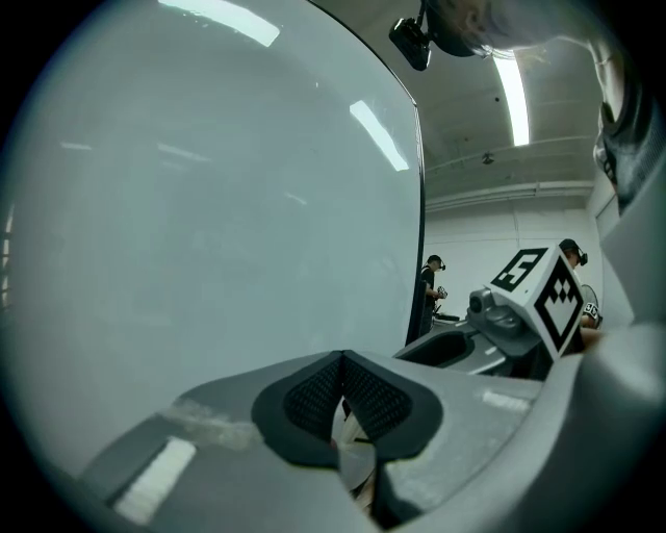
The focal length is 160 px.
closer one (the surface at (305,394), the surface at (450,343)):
The surface at (305,394).
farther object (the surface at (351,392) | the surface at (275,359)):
The surface at (275,359).
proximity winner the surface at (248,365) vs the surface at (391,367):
The surface at (391,367).
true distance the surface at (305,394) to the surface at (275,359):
7.8 cm.
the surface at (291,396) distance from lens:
5.6 cm.
